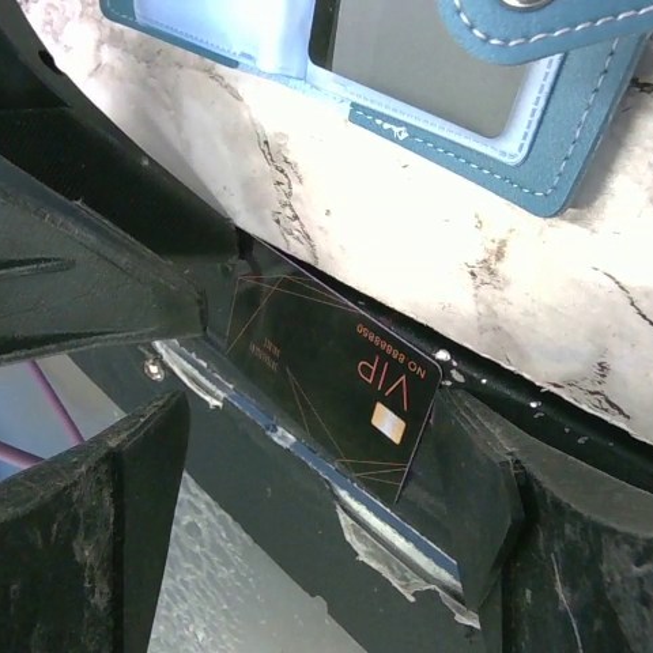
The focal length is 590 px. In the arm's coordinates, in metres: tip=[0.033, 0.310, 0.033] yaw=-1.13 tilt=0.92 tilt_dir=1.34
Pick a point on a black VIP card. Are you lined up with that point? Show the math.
Black VIP card: at (350, 380)
Where the gripper would land if lowered vertically: (378, 374)
Gap right in the picture ≈ -0.012 m
Gap up in the picture ≈ -0.006 m
Picture right, in the arm's axes = (cos(yaw), sin(yaw)) = (cos(-1.13), sin(-1.13)) = (0.427, -0.904)
Picture up, in the arm's axes = (-sin(yaw), cos(yaw)) = (0.904, 0.427)
Move = gap right × picture right + gap up × picture up = -0.012 × (0.427, -0.904) + (-0.006) × (0.904, 0.427) = (-0.011, 0.008) m
Target = tip + move = (0.033, 0.310) + (-0.011, 0.008) = (0.022, 0.318) m
Distance to move = √((-0.011)² + 0.008²) = 0.014 m
Lined up (within 0.02 m)? 0.014 < 0.02, so yes
